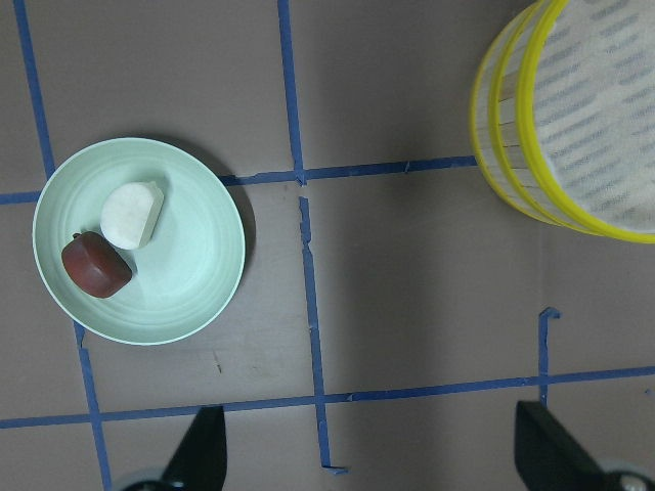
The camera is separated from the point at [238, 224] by 18in.
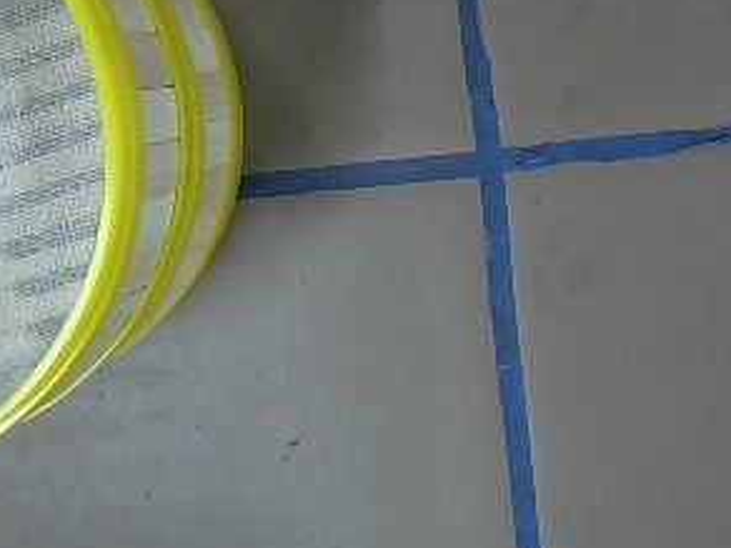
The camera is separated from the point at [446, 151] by 18in.
